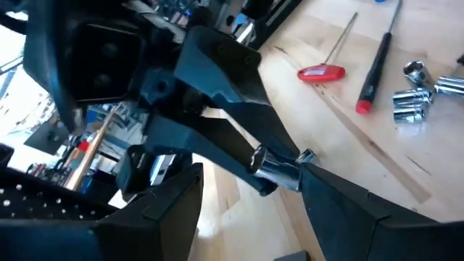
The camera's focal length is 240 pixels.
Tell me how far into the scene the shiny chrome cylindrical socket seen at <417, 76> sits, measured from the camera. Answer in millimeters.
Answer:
The shiny chrome cylindrical socket seen at <417, 76> sits about 203 mm away.
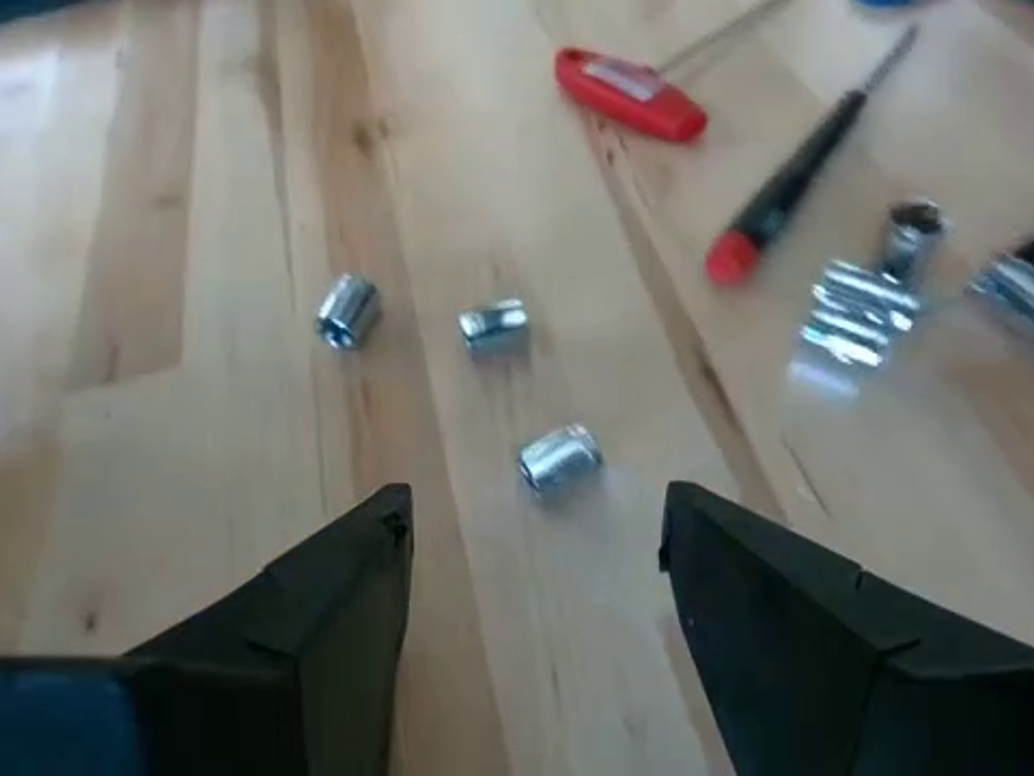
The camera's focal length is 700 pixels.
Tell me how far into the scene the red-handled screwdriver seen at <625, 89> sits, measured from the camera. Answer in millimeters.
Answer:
The red-handled screwdriver seen at <625, 89> sits about 277 mm away.
